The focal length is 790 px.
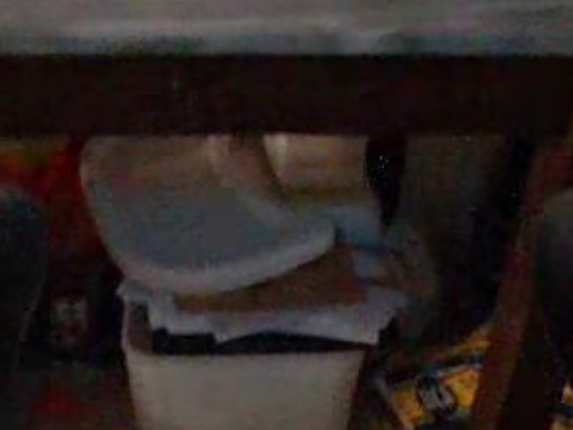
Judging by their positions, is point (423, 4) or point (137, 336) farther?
point (137, 336)

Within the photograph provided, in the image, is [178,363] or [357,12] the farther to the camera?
[178,363]

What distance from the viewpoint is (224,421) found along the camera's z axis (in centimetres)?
103.6

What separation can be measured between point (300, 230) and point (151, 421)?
1.043 ft

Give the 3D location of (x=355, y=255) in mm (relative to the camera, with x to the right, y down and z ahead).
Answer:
(92, 53, 1063)

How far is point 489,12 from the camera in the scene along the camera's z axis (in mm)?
590

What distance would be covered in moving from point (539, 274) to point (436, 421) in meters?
1.024

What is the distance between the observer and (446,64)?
573mm

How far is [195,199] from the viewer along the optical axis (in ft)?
3.634

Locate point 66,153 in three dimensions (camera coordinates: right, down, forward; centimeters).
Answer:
(-31.8, -9.0, 111.4)

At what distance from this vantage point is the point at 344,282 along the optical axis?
39.78 inches

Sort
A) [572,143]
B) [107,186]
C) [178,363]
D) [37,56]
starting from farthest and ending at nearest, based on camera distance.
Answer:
1. [107,186]
2. [178,363]
3. [572,143]
4. [37,56]

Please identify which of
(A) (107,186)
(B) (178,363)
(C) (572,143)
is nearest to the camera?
(C) (572,143)

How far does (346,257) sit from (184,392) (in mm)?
275

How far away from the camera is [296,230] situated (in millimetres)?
1055

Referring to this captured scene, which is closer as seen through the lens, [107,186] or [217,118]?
[217,118]

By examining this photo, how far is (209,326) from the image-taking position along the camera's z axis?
37.33 inches

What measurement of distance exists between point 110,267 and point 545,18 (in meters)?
0.747

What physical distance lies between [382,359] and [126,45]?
706mm

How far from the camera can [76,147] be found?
114.2 centimetres

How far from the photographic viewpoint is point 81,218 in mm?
1111

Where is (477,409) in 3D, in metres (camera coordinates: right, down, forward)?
(0.201, 0.206, 0.850)

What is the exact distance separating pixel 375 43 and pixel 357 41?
1.2 cm
